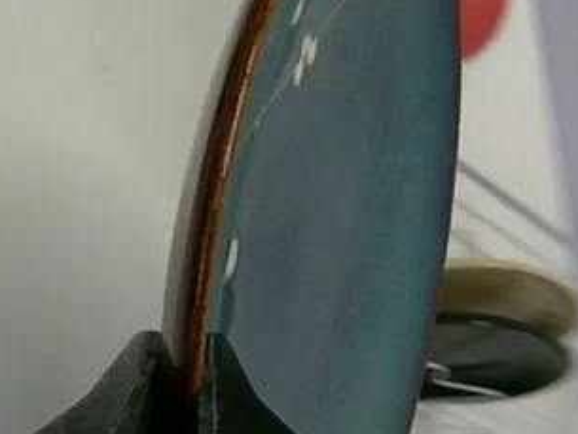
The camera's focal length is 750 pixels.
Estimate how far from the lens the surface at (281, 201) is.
approximately 7.4 in
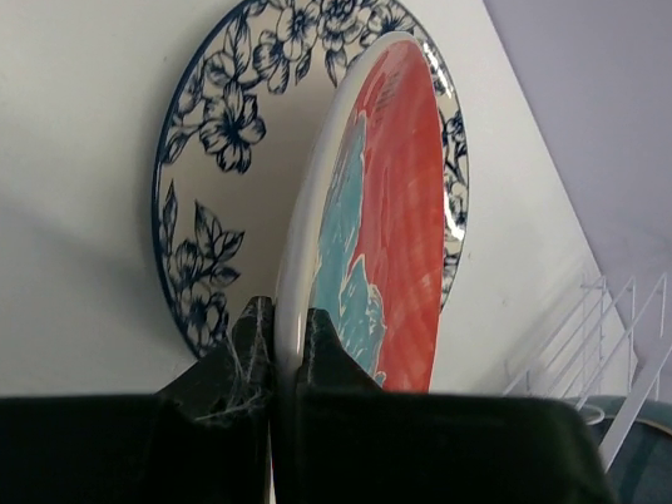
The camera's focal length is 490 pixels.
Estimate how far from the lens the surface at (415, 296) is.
approximately 10.6 in
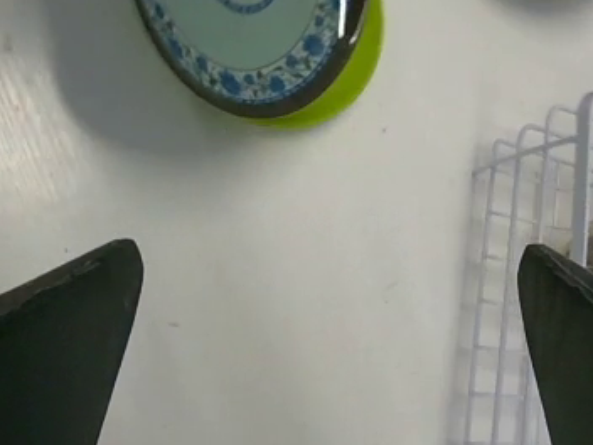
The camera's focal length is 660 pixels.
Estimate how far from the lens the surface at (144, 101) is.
approximately 14.2 in
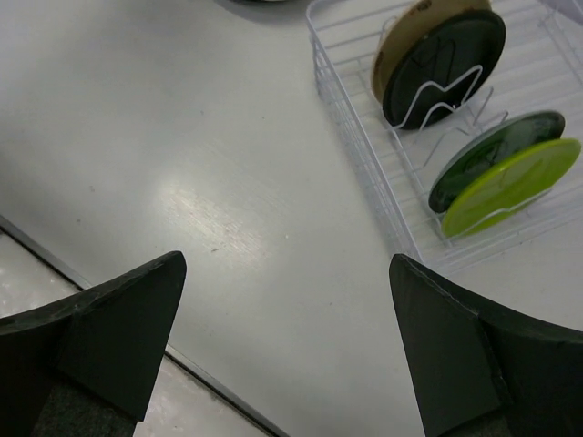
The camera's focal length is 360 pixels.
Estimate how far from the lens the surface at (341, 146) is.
approximately 17.9 in
